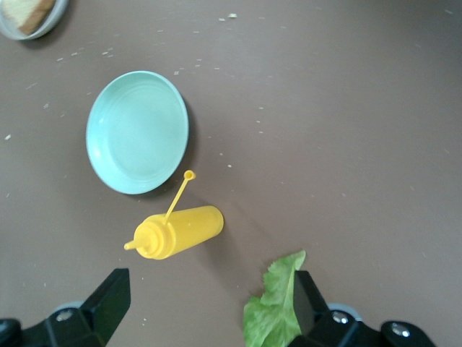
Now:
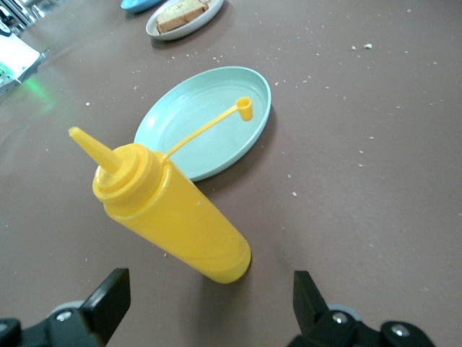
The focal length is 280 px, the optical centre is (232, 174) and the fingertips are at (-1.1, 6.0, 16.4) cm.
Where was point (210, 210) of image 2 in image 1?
[195, 220]
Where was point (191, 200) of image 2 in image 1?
[187, 227]
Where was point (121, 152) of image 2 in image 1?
[144, 232]
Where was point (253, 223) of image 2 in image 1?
[213, 194]
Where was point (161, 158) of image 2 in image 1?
[163, 221]
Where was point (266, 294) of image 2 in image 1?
[239, 230]
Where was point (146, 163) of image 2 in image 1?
[161, 232]
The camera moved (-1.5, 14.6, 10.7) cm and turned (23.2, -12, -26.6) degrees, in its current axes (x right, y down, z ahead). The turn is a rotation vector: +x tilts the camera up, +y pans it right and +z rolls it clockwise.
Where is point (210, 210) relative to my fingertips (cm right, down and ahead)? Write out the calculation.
Match in image 1: (195, 220)
Lens distortion: small
With the camera's turn undone = (195, 220) rotated by (-23.2, 12, 26.6) degrees = (204, 335)
Disparity in y = 335 - 210 = 125 px
Pixels from centre = 335 - 174 = 161 px
Depth = (focal length * move down - pixels from centre * move ahead) / disparity = (280 * 14.6 - 161 * 10.7) / 125 = (4088 - 1722.7) / 125 = 2365.3 / 125 = 18.9 cm
Right of the camera = (x - centre x) * depth / focal length = (210 - 232) * 18.9 / 280 = -1.5 cm
Down from the camera = (y - centre y) * depth / focal length = (210 - 174) * 18.9 / 280 = 2.4 cm
From the fingertips = (right, down, depth) - fingertips = (-1.5, 2.4, 18.9) - (-1.1, 6.0, 16.4) = (-0.4, -3.6, 2.5) cm
Would closing now pinch that exact spot? no
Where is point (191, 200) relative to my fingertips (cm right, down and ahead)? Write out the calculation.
Match in image 1: (187, 227)
Lens distortion: small
With the camera's turn undone = (187, 227) rotated by (-23.2, 12, 26.6) degrees = (192, 337)
Disparity in y = 337 - 200 = 137 px
Pixels from centre = 337 - 174 = 163 px
Depth = (focal length * move down - pixels from centre * move ahead) / disparity = (280 * 14.6 - 163 * 10.7) / 137 = (4088 - 1744.1) / 137 = 2343.9 / 137 = 17.1 cm
Right of the camera = (x - centre x) * depth / focal length = (191 - 232) * 17.1 / 280 = -2.5 cm
Down from the camera = (y - centre y) * depth / focal length = (200 - 174) * 17.1 / 280 = 1.6 cm
From the fingertips = (right, down, depth) - fingertips = (-2.5, 1.6, 17.1) - (-1.1, 6.0, 16.4) = (-1.4, -4.4, 0.7) cm
Would closing now pinch that exact spot? no
